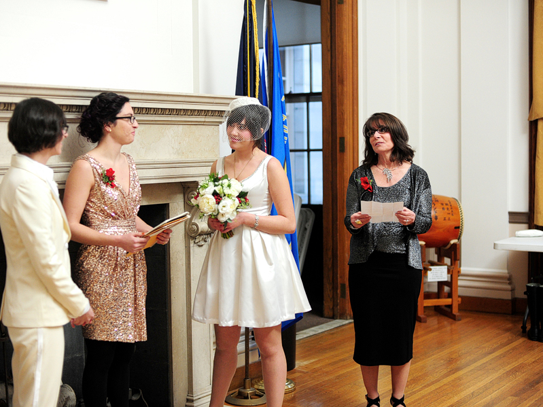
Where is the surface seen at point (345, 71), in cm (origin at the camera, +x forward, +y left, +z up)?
(542, -66, 118)

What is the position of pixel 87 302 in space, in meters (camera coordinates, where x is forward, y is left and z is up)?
(2.13, 0.65, -0.35)

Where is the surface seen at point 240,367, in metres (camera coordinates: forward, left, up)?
(3.79, 0.19, -1.03)

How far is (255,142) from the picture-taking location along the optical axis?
291cm

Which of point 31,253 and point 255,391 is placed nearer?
point 31,253

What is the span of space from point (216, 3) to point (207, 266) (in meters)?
1.76

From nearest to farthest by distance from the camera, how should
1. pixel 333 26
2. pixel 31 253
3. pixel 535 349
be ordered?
1. pixel 31 253
2. pixel 535 349
3. pixel 333 26

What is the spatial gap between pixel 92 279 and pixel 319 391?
181cm

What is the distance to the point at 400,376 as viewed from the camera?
3.14 metres

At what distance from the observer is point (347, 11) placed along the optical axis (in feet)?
17.7

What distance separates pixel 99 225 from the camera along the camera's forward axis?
2498 millimetres

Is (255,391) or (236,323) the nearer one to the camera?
(236,323)

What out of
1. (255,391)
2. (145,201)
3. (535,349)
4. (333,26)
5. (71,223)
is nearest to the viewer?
(71,223)

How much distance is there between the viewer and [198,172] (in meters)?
3.24

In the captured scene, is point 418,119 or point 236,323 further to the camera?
point 418,119

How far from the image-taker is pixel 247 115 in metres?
2.80

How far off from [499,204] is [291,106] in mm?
2438

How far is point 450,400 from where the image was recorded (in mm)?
3487

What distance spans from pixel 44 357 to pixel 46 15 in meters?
1.62

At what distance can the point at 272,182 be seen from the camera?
111 inches

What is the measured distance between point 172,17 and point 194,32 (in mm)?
182

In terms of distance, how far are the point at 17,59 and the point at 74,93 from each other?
0.37m

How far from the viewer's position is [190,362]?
331 centimetres
